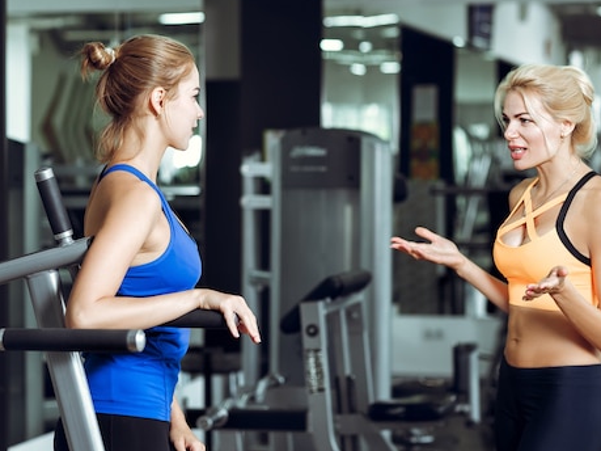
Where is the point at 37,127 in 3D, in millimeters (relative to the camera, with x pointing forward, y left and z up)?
(4737, 1002, 372)

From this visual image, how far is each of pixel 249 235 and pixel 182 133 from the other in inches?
143

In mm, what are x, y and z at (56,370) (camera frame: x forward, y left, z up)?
(1948, 381, -227)

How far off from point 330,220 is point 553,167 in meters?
2.40

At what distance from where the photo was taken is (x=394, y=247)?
2.84 metres

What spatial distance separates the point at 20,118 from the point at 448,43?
443 cm

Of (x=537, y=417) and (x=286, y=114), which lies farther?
(x=286, y=114)

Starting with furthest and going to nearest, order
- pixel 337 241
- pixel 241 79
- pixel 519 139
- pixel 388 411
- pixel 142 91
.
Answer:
pixel 241 79 > pixel 337 241 > pixel 388 411 > pixel 519 139 > pixel 142 91

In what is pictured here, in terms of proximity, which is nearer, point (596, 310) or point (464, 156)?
point (596, 310)

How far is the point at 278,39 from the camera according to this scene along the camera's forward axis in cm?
774

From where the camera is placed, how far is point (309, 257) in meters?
5.11

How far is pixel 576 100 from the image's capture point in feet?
8.93

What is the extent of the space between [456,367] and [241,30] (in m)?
3.57

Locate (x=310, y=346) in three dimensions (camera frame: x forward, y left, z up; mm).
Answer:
(4165, -35, -407)

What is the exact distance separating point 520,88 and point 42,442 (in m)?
2.67

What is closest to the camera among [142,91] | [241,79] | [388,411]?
[142,91]

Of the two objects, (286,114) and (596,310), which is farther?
(286,114)

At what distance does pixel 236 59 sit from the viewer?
25.5 ft

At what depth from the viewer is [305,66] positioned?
7.76 metres

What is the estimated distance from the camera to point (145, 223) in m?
2.01

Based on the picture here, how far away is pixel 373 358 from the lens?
16.6 feet

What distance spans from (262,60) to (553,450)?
547 cm

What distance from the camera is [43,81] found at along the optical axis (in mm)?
4740
